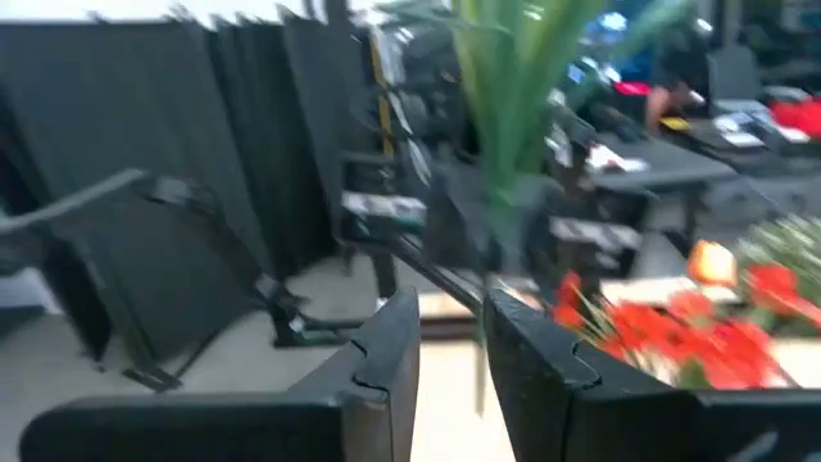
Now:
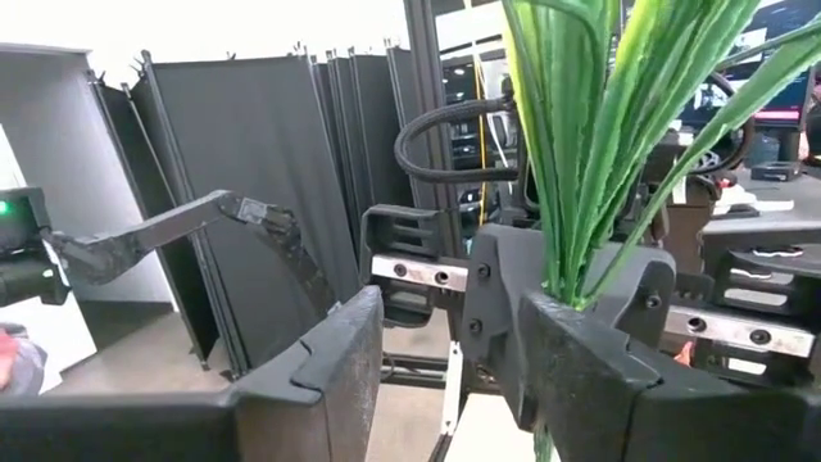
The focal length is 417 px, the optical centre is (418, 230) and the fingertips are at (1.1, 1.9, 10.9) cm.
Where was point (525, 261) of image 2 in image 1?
[469, 190]
